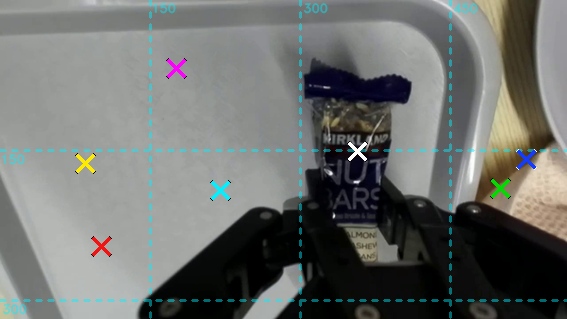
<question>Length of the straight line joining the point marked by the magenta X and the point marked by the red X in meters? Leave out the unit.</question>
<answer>0.140</answer>
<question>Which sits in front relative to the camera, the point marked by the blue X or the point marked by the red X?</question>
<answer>point marked by the blue X</answer>
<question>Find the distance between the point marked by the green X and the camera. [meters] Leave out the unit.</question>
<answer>0.179</answer>
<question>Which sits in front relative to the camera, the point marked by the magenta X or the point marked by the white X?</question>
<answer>point marked by the white X</answer>
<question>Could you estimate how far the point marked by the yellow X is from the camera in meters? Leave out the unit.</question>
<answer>0.199</answer>
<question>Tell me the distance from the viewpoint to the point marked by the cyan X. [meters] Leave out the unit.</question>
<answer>0.203</answer>
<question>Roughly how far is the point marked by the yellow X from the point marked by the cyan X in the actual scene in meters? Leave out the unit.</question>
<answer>0.084</answer>
